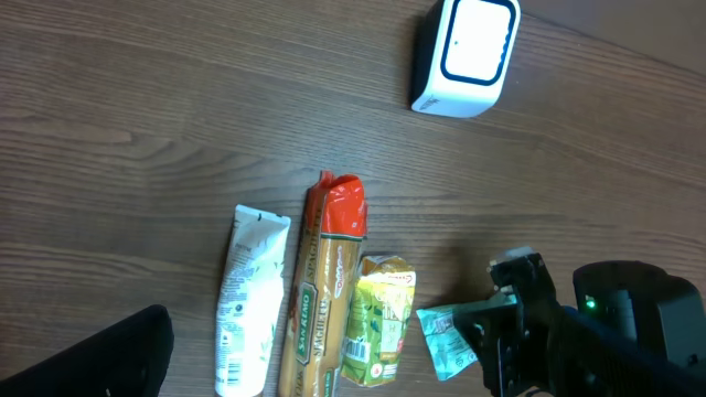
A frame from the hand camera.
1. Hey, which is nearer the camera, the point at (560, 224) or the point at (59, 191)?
the point at (59, 191)
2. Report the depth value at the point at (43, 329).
about 34.1 cm
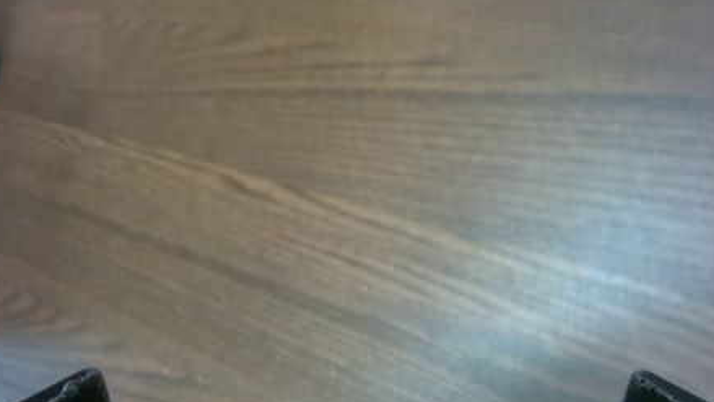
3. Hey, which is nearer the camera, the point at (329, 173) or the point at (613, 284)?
the point at (613, 284)
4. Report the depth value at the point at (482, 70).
about 37.0 cm
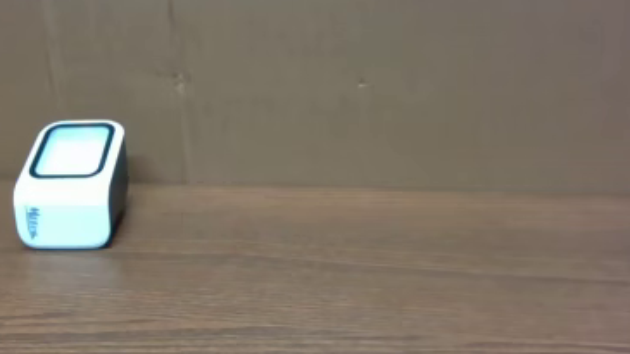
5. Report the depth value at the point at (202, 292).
about 43.8 cm
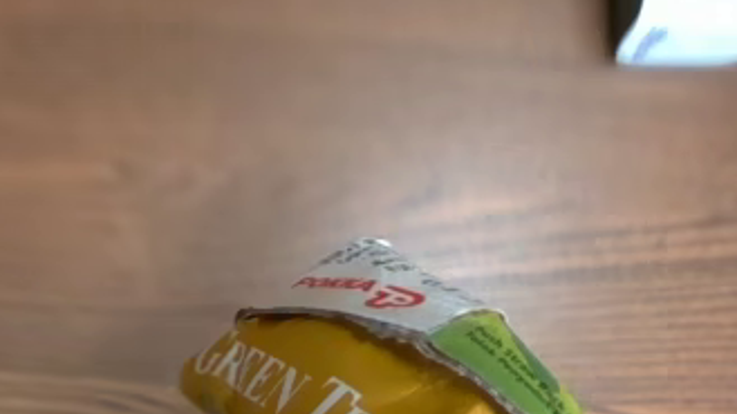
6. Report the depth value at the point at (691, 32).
about 41.4 cm
